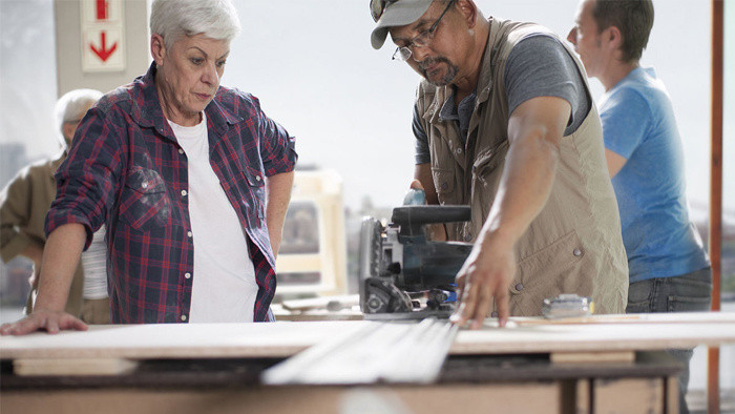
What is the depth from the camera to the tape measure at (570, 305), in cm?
142.1
